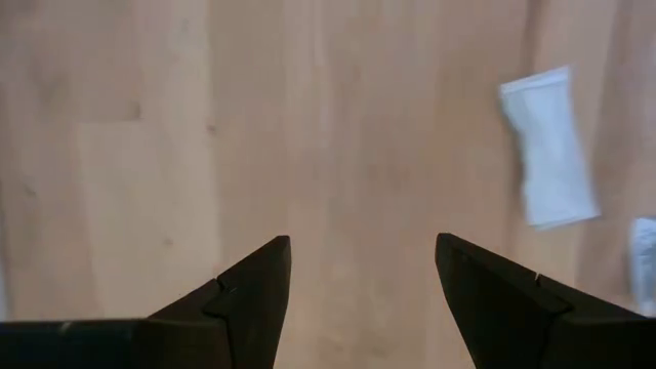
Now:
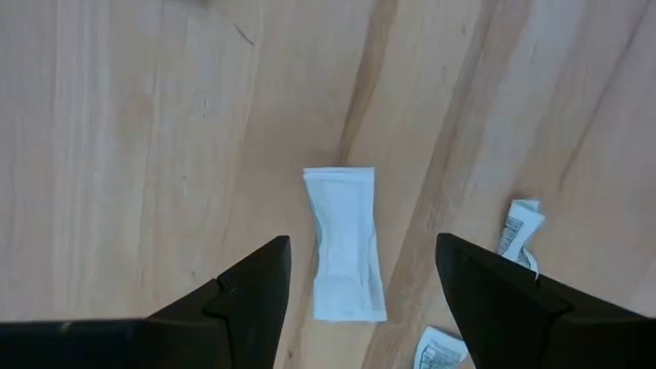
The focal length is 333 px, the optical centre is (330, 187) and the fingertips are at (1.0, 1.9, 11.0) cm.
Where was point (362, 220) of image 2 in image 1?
[562, 118]
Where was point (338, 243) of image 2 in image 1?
[543, 145]
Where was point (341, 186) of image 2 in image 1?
[540, 90]
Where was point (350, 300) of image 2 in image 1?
[562, 200]
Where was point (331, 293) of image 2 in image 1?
[542, 195]
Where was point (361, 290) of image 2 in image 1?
[570, 187]
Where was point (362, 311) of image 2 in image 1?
[575, 208]
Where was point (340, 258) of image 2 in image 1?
[546, 160]
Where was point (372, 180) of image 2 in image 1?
[567, 77]
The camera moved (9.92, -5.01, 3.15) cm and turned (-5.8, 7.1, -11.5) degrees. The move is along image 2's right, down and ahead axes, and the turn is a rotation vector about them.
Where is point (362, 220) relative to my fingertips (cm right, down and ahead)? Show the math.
Same point in image 1: (562, 118)
Lens distortion: small
Without the rotation = (562, 118) rotated by (5.8, -7.1, 11.5) degrees = (521, 130)
Disparity in x = 521 − 362 = 159 px
Pixels from centre = 521 − 330 = 191 px
Depth = (focal length × move right − pixels from centre × move ahead) ÷ disparity = (333 × 9.92 − 191 × 3.15) ÷ 159 = (3303.36 − 601.65) ÷ 159 = 2701.71 ÷ 159 = 17.0 cm
Right of the camera = (x − centre x) × depth ÷ focal length = (362 − 330) × 17.0 ÷ 333 = 1.6 cm
Down from the camera = (y − centre y) × depth ÷ focal length = (220 − 187) × 17.0 ÷ 333 = 1.7 cm
From the fingertips = (right, down, depth) − fingertips = (1.6, 1.7, 17.0) − (1.0, 1.9, 11.0) = (0.6, -0.2, 6.0) cm
Would closing now pinch that exact spot? no
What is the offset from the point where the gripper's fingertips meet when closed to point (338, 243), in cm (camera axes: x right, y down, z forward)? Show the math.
Same point in image 1: (543, 145)
Lens distortion: small
Without the rotation = (543, 145) rotated by (5.8, -7.1, 11.5) degrees = (498, 152)
Disparity in x = 498 − 338 = 160 px
Pixels from centre = 498 − 330 = 168 px
Depth = (focal length × move right − pixels from centre × move ahead) ÷ disparity = (333 × 9.92 − 168 × 3.15) ÷ 160 = (3303.36 − 529.2) ÷ 160 = 2774.16 ÷ 160 = 17.3 cm
Right of the camera = (x − centre x) × depth ÷ focal length = (338 − 330) × 17.3 ÷ 333 = 0.4 cm
Down from the camera = (y − centre y) × depth ÷ focal length = (243 − 187) × 17.3 ÷ 333 = 2.9 cm
From the fingertips = (right, down, depth) − fingertips = (0.4, 2.9, 17.3) − (1.0, 1.9, 11.0) = (-0.6, 1.0, 6.3) cm
Would closing now pinch that exact spot? no
